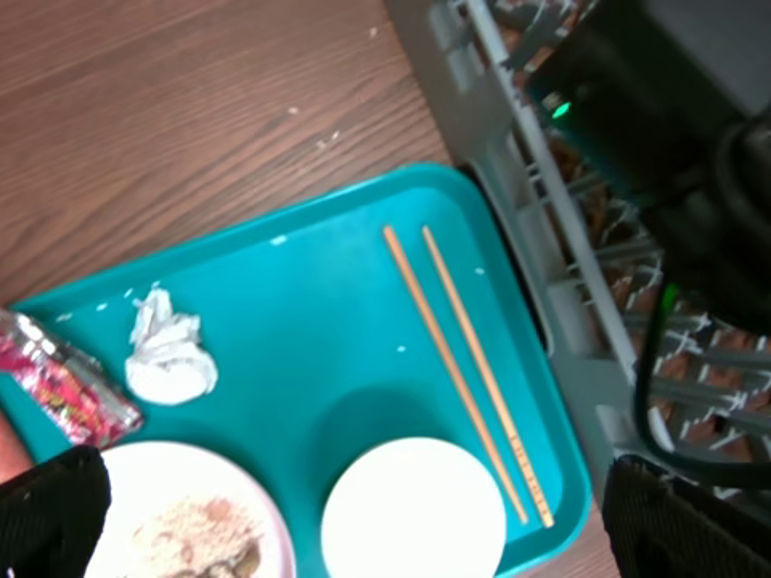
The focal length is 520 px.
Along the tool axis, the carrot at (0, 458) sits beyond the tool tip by 17.7 centimetres.
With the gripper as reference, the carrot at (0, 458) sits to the left.
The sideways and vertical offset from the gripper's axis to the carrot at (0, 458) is 22.7 centimetres to the left and 16.9 centimetres down.
